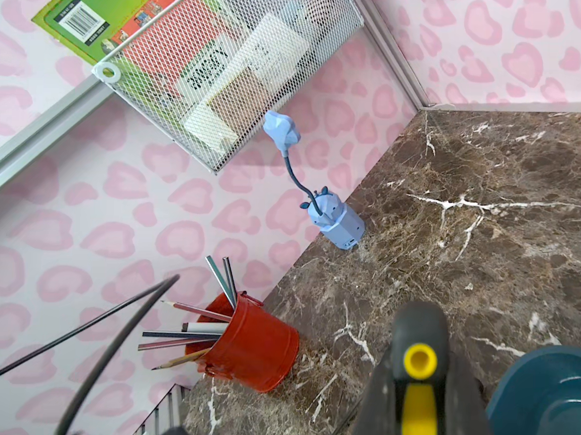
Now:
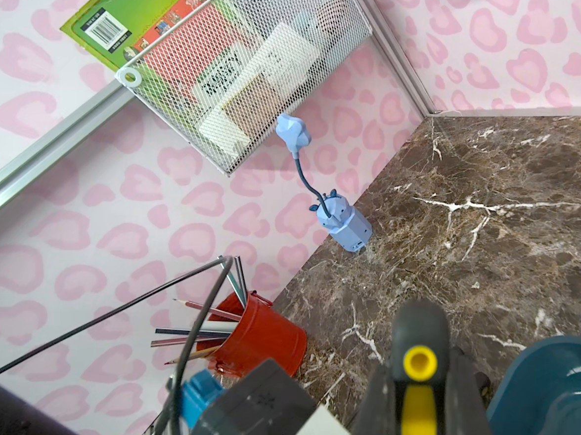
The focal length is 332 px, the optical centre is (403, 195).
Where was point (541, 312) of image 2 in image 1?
[535, 315]
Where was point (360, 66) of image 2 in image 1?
[352, 58]
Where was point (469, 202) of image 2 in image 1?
[462, 200]
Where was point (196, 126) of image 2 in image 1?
[180, 122]
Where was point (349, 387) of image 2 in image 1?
[342, 389]
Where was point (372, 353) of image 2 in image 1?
[364, 355]
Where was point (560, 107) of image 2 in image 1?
[556, 103]
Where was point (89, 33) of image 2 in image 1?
[63, 25]
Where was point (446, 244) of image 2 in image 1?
[440, 243]
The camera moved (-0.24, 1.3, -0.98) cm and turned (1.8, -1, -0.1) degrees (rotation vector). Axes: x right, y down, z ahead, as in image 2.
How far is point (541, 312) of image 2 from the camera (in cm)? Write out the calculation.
Same point in image 1: (535, 315)
Lens distortion: small, but non-square pixels can throw off triangulation
Depth ≈ 34.0 cm
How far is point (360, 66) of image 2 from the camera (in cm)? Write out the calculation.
Same point in image 1: (352, 58)
Lens distortion: small, but non-square pixels can throw off triangulation
Depth ≈ 71.3 cm
